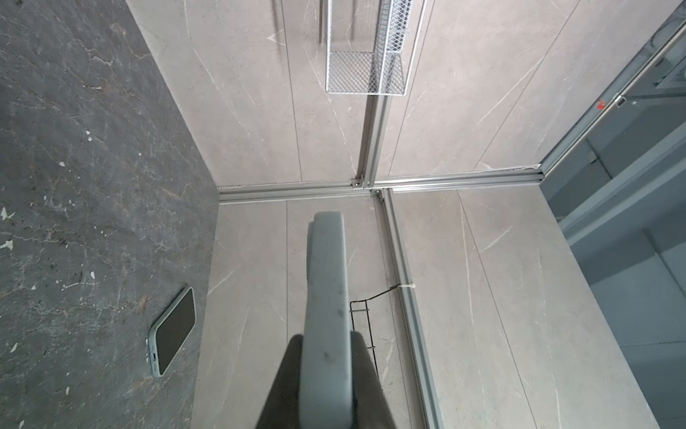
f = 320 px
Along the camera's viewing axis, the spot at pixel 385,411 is 7.0 centimeters out.
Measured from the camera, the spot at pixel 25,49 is 26.4 centimeters away.
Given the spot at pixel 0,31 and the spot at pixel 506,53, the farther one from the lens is the spot at pixel 506,53.
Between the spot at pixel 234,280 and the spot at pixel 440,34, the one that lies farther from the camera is the spot at pixel 234,280.
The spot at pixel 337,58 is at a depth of 53.5 centimeters.
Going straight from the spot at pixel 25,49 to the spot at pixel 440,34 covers 57.6 centimeters.
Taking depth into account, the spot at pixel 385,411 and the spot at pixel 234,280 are 81.3 centimeters apart.
